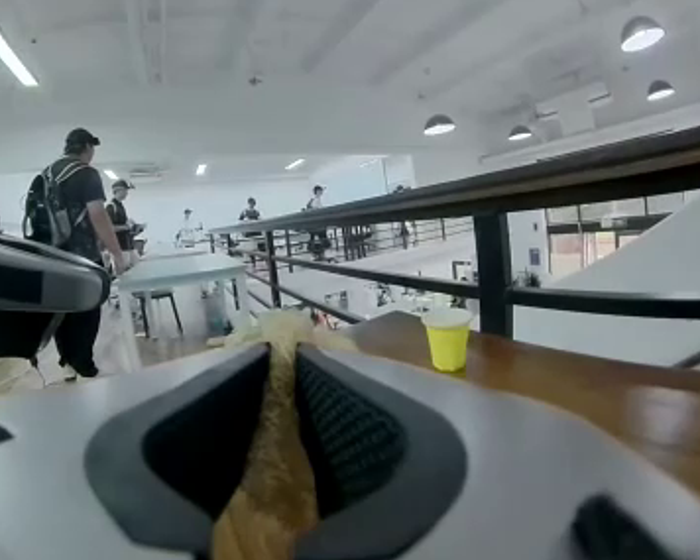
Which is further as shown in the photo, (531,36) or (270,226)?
(531,36)

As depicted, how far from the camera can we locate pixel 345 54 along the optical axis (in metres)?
3.682

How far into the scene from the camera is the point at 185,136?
3407mm

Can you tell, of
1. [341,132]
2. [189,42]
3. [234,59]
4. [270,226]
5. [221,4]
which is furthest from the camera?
[341,132]

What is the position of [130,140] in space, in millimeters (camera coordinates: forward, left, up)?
(3055, 3043, 1829)

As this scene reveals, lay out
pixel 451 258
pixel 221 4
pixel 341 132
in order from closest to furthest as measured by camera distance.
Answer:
pixel 221 4, pixel 341 132, pixel 451 258

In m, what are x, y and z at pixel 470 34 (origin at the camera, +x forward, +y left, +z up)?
(3.341, -1.992, 3.411)

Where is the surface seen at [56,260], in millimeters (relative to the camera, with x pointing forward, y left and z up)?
(118, 163, 0)

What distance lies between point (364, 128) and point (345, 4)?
214.5 centimetres

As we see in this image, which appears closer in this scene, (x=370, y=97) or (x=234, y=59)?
(x=234, y=59)

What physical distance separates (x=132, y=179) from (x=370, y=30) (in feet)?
14.158

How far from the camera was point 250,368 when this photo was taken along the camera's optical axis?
10.3 centimetres

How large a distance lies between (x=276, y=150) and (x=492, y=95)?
171.89 inches

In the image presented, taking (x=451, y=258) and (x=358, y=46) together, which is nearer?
(x=358, y=46)

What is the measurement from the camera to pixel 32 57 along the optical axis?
61.34 inches

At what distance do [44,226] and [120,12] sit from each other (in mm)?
2669

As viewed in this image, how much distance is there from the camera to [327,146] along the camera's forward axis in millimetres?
4434

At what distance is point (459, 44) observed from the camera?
11.706 feet

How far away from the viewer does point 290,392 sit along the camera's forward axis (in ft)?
0.376

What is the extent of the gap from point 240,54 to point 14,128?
3.577 metres

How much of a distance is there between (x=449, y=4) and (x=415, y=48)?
98.5 cm

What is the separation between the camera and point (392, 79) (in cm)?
445.0

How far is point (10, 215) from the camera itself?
2.546 metres
